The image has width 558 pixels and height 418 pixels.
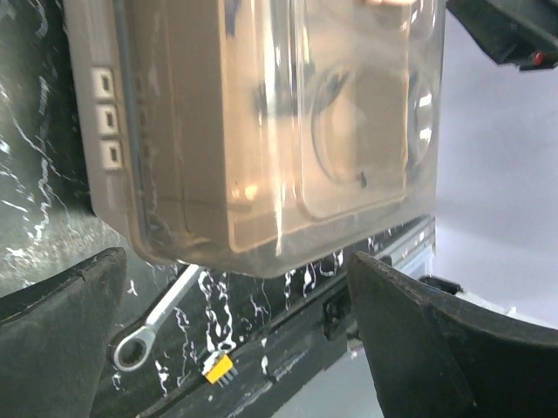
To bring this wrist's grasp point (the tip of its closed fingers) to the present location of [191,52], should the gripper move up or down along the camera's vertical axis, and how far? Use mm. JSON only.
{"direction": "up", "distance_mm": 91}

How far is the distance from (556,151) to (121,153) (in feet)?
2.344

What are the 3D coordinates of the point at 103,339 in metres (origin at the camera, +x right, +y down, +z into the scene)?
(-0.059, 0.044, 0.121)

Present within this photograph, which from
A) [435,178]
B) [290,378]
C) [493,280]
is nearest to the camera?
[435,178]

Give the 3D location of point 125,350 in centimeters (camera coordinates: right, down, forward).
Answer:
(-14.8, 13.6, 34.7)

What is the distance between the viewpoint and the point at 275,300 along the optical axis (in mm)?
502

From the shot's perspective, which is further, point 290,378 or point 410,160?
point 290,378

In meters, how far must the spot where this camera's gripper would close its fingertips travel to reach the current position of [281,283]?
0.367

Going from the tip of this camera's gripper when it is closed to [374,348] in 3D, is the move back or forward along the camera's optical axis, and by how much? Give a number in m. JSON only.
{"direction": "back", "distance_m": 0.025}

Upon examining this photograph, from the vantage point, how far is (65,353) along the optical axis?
0.307 feet

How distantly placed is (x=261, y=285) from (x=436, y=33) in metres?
0.329

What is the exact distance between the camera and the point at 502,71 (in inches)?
26.64

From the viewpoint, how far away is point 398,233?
74.5 cm

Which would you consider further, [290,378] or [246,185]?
[290,378]

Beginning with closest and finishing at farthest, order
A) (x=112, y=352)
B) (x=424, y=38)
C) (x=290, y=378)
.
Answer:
(x=424, y=38) < (x=112, y=352) < (x=290, y=378)

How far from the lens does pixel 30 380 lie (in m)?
0.077

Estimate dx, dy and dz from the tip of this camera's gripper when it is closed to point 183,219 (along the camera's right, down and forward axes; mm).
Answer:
(-35, -13, 55)

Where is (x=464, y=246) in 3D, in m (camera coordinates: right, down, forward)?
(0.381, 0.077, 0.818)

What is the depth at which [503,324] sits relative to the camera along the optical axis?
0.265 ft

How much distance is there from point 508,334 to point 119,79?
0.203 metres

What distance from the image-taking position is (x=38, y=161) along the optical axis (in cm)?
27.5

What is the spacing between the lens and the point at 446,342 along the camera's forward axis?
82mm

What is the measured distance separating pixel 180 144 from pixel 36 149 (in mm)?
160

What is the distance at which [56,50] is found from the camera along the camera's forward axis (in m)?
0.276

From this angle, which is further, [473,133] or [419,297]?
[473,133]

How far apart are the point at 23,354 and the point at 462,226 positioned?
0.848m

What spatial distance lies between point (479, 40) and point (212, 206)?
324 mm
